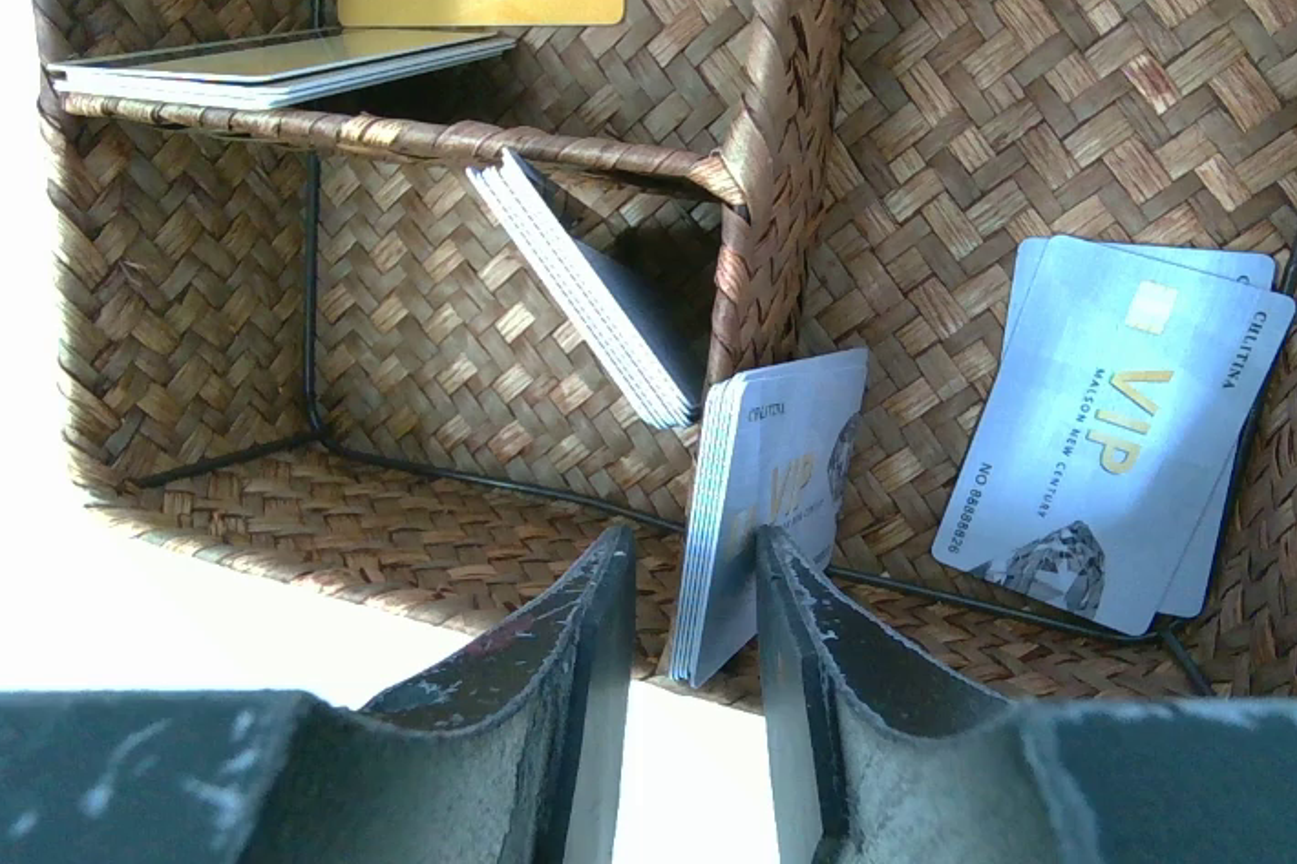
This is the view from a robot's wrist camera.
What's the distance to the white credit card at 1144,344 from the camera position? -> It's about 17.8cm away.
Please tell me how long the white credit card at 1144,344 is. -> My estimate is 8.3cm.
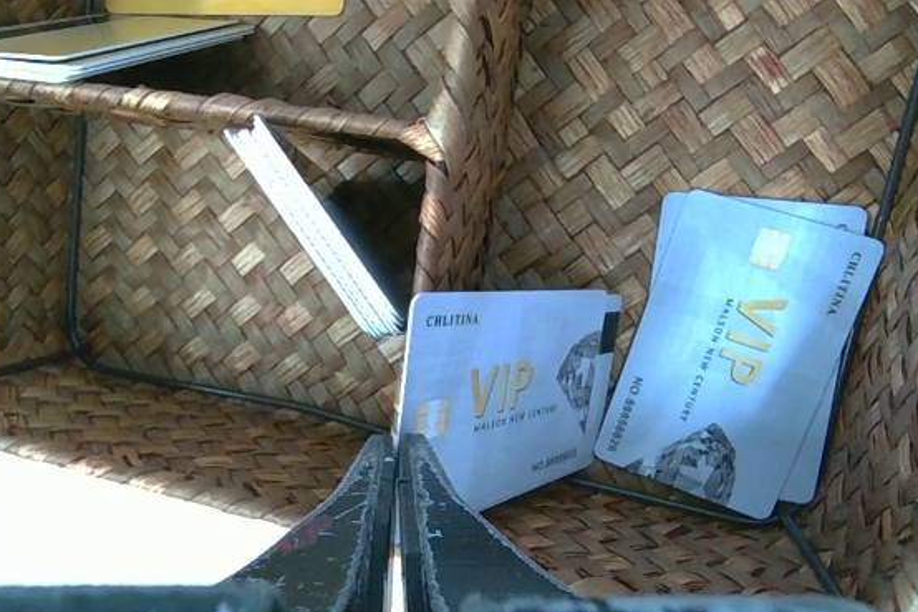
What's the distance to the white credit card at 766,272 from the camera position? -> It's about 20.7cm away.
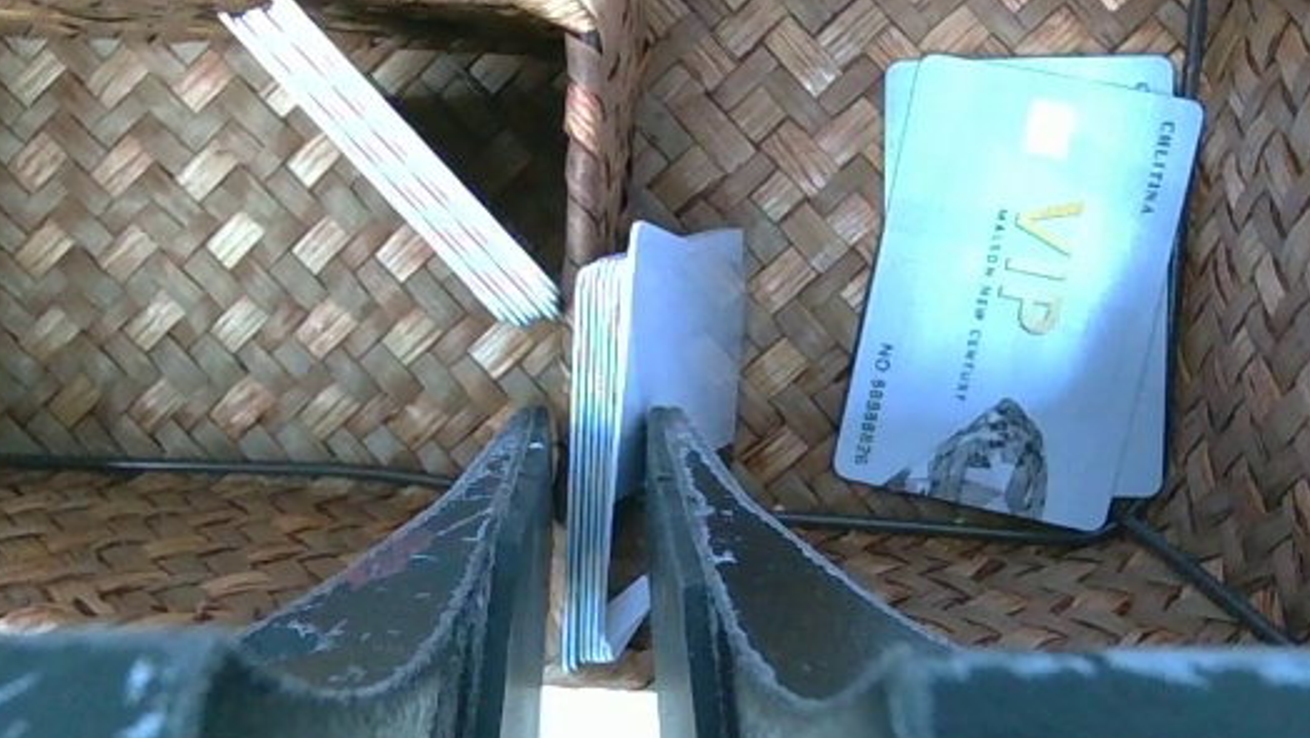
What's the distance to the white credit card at 1043,158 from the camera position? -> It's about 20.7cm away.
